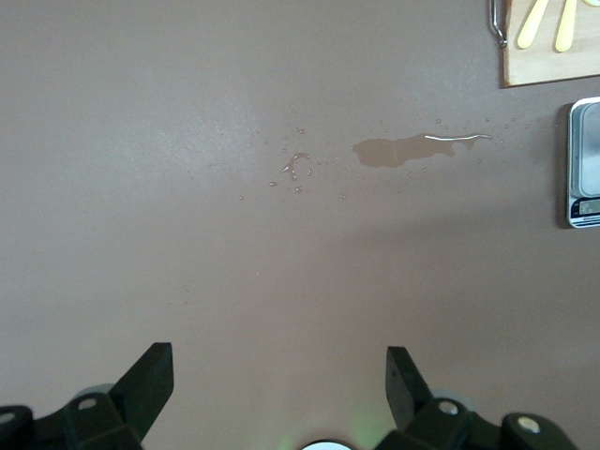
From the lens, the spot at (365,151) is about 58.8 cm away.
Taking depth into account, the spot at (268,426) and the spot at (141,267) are 38.4 cm apart.
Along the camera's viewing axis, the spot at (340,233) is 61.6 cm out.
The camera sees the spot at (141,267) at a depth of 62.9 cm.
